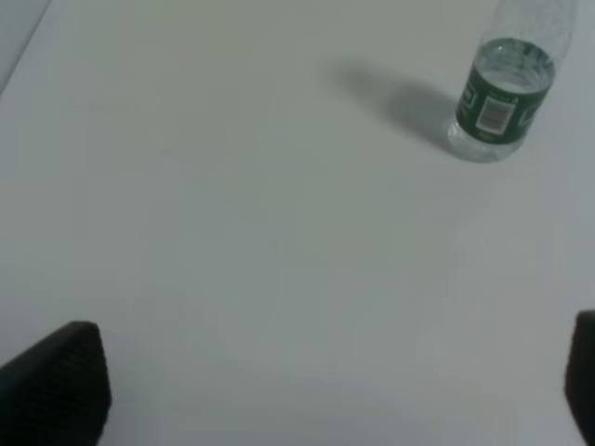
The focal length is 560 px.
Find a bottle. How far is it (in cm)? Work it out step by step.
Location: (502, 93)
Edges: (472, 61), (548, 90)
Span in the image = √((548 - 472)² + (90 - 61)²) = 81 px
Physical span ≈ 5.6 cm
Distance = focal length · physical span / span in the image = 560 · 5.6 / 81 = 38.7 cm
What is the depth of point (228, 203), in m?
0.426
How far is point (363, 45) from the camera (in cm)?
55.7
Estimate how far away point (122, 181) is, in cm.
43.6
